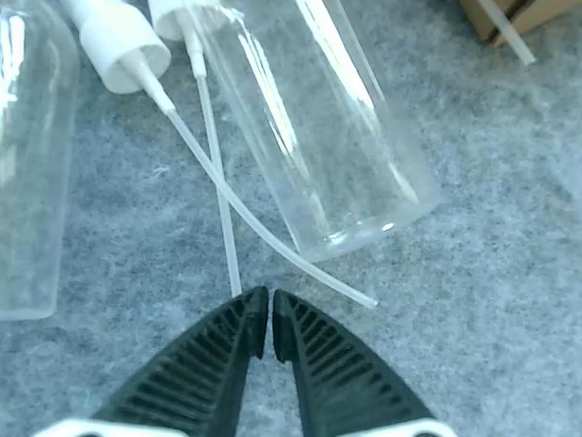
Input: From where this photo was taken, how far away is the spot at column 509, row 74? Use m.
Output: 0.145
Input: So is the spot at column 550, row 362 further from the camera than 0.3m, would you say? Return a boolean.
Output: false
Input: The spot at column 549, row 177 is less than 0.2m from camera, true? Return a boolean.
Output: true
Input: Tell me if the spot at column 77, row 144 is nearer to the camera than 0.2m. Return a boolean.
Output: true
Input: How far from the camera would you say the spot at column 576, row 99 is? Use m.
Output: 0.143
